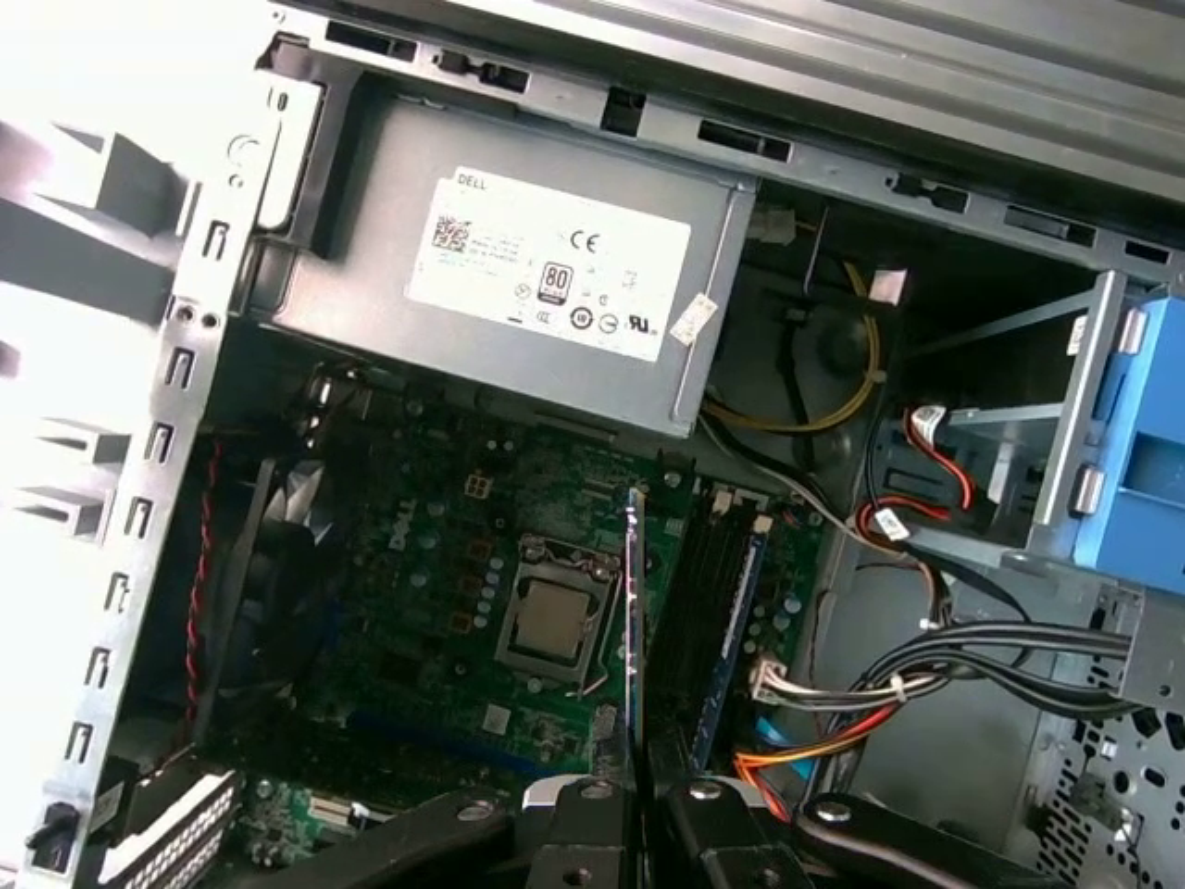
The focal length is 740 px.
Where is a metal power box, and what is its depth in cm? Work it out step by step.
Position in the image: (541, 260)
Opposite edges: (343, 208), (723, 311)
Span in the image = √((723 − 343)² + (311 − 208)²) = 394 px
True span ≈ 11.8 cm
Depth = focal length × true span / span in the image = 740 × 11.8 / 394 = 22.2 cm
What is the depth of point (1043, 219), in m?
0.208
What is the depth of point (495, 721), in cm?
36.1
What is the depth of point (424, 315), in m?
0.220
